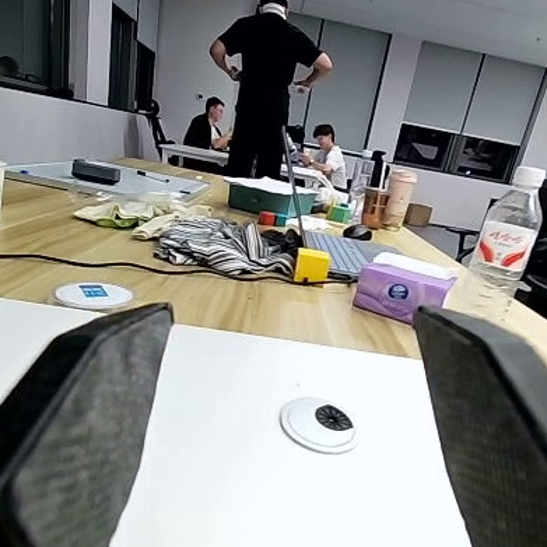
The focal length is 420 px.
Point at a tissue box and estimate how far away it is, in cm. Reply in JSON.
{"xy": [391, 291], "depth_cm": 57.0}
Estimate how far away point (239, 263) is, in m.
0.62
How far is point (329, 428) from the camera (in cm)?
29.4
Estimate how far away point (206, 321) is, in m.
0.45
